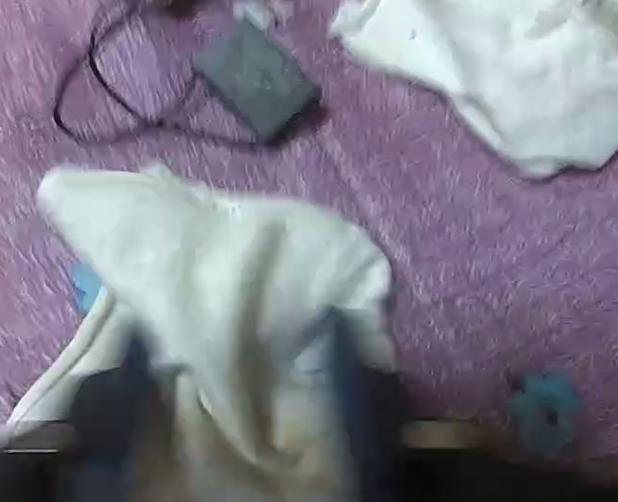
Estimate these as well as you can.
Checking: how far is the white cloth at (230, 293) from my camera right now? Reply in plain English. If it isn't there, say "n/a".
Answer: 12.1cm from the camera.
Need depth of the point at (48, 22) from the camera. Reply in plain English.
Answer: 17.8cm.
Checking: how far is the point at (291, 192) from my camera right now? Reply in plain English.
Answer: Maybe 15.9cm.
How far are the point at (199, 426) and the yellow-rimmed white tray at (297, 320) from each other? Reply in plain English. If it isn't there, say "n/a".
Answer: n/a
